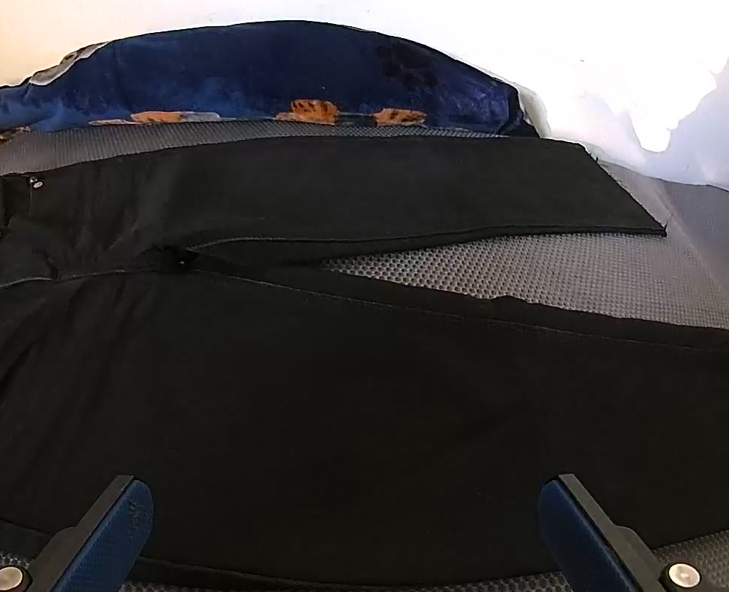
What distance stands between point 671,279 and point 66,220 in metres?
0.586

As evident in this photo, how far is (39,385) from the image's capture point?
0.756 feet

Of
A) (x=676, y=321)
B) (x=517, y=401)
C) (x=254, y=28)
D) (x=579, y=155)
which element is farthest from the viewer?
(x=579, y=155)

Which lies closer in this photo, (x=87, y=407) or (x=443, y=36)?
(x=87, y=407)

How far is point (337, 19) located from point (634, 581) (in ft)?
1.954

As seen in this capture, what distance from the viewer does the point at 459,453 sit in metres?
0.239

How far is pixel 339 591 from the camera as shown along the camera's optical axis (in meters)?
0.181

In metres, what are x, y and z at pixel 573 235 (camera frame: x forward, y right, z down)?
(0.422, 0.206, -0.063)

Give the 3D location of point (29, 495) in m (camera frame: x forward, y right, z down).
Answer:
(0.182, -0.180, 0.103)

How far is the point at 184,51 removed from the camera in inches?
17.59

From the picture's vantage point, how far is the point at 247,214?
0.359m

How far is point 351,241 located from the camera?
13.99 inches

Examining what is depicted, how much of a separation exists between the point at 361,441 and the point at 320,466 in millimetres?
27

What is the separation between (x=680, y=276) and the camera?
0.409m

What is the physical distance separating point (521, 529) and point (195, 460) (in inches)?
6.92

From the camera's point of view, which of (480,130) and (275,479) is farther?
(480,130)

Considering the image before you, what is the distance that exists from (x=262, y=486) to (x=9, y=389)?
0.588 ft

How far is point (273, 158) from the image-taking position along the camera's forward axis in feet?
1.445

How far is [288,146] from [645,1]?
1.737ft

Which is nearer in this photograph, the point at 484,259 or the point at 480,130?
the point at 484,259

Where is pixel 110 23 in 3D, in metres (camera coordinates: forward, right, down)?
(0.470, -0.330, -0.377)

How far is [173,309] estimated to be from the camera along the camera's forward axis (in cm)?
28.6

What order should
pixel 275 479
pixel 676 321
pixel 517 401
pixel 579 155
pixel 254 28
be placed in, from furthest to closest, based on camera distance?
pixel 579 155 > pixel 254 28 > pixel 676 321 > pixel 517 401 > pixel 275 479
